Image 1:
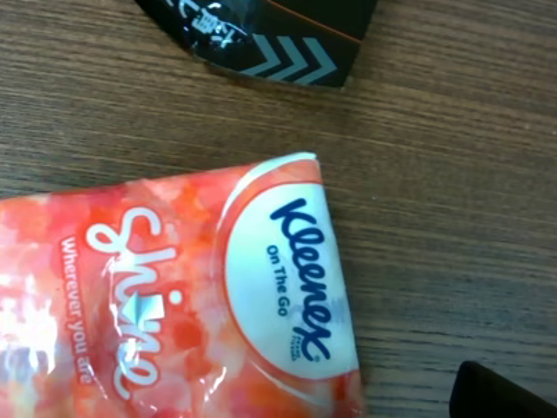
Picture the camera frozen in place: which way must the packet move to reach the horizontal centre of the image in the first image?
Right.
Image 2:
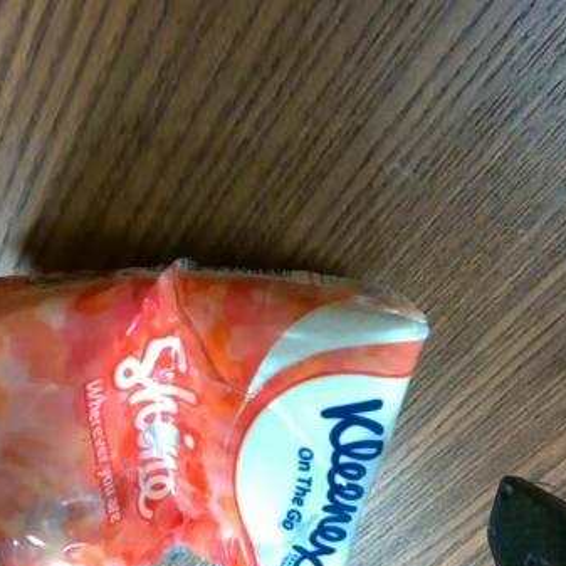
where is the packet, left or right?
Left.
